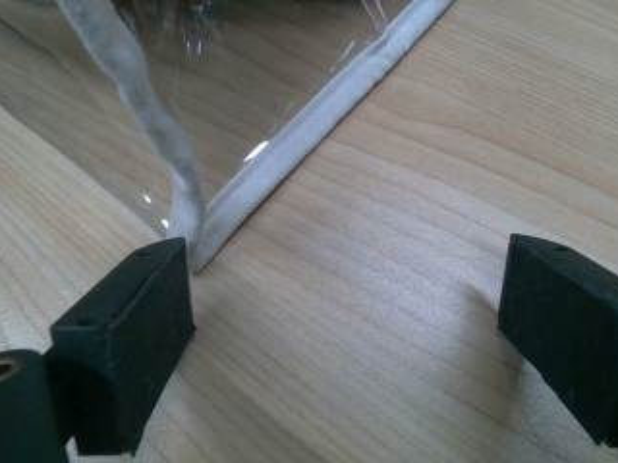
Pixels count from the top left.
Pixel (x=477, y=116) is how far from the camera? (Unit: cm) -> About 15.8 cm.
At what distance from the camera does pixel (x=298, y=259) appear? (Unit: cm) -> 12.9 cm from the camera.
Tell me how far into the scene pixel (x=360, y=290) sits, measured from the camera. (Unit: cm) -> 12.4 cm or so.
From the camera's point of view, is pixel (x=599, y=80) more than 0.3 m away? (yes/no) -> No.
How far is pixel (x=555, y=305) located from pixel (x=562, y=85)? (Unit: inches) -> My estimate is 5.0 in.
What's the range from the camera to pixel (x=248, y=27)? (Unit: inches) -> It's about 7.2 in away.
